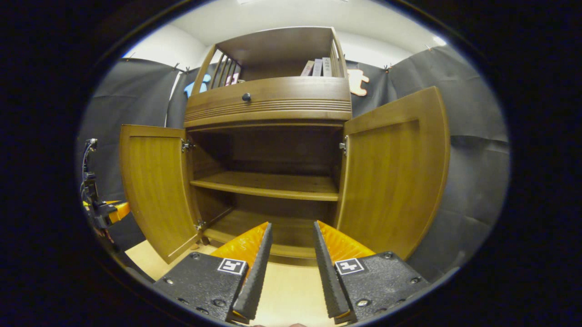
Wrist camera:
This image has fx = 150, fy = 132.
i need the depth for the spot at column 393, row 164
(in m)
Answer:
about 0.165 meters
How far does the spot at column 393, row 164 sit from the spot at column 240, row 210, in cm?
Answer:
about 86.2 centimeters
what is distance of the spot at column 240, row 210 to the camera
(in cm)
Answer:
about 82.5 centimeters
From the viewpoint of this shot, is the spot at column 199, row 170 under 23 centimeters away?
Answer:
no
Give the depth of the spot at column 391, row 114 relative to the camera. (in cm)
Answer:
about 15.5 centimeters
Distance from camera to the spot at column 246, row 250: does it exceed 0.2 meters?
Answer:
no
